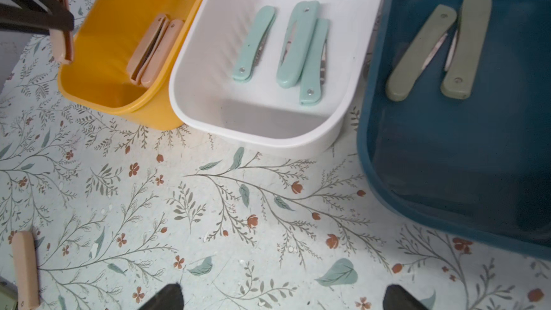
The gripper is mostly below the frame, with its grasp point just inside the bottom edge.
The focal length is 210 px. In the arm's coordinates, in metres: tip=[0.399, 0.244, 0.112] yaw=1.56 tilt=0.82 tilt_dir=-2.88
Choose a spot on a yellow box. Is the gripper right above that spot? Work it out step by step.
Yellow box: pixel (95, 83)
Where the gripper would land: (314, 276)
Gap right in the picture ≈ -0.270 m
Gap up in the picture ≈ 0.209 m
Picture right, in the arm's axes = (cos(yaw), sin(yaw)) = (cos(1.56), sin(1.56)) = (0.011, 1.000)
Picture up, in the arm's axes = (-sin(yaw), cos(yaw)) = (-1.000, 0.011)
Move = gap right * picture right + gap up * picture up = -0.270 * (0.011, 1.000) + 0.209 * (-1.000, 0.011) = (-0.212, -0.268) m
New position = tip + move = (0.399, 0.244) + (-0.212, -0.268) = (0.187, -0.024) m
Distance to move = sqrt((-0.212)^2 + (-0.268)^2) = 0.342 m
Lined up (within 0.02 m)? 0.342 >= 0.02, so no
